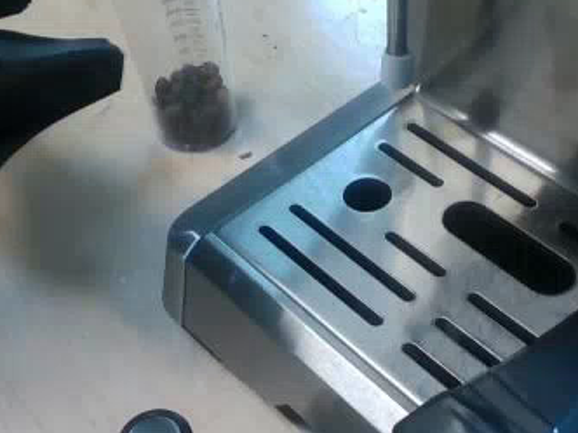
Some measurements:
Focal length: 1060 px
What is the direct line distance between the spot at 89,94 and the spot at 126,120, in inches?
I'd say 4.6 inches.

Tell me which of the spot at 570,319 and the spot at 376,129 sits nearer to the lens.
That's the spot at 570,319.

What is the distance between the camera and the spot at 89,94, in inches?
It's 16.9 inches away.

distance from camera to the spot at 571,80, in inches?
14.9 inches or so.

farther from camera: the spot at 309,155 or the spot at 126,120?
It would be the spot at 126,120.

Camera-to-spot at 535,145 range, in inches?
Depth: 16.2 inches.

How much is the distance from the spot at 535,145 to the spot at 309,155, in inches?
Approximately 3.5 inches.

